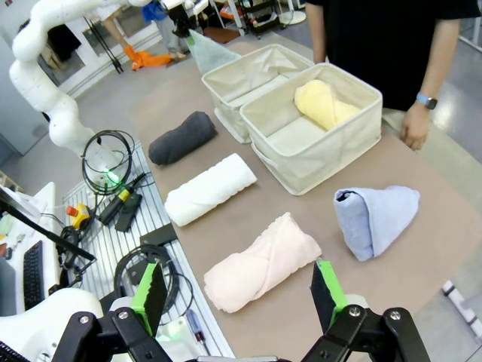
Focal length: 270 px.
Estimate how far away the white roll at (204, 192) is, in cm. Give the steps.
Actual size ≈ 21.4 cm
Opposite edges: (168, 214), (247, 166)
Size in the image = √((247 - 168)² + (214 - 166)²) = 92 px
Distance = focal length · actual size / size in the image = 270 · 21.4 / 92 = 62.8 cm
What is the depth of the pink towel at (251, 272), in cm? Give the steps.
Actual size ≈ 20.7 cm
Opposite edges: (213, 302), (303, 233)
Size in the image = √((303 - 213)² + (302 - 233)²) = 113 px
Distance = focal length · actual size / size in the image = 270 · 20.7 / 113 = 49.5 cm
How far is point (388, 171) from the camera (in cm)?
57.5
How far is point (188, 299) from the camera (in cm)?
70.1
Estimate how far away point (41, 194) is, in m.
1.118
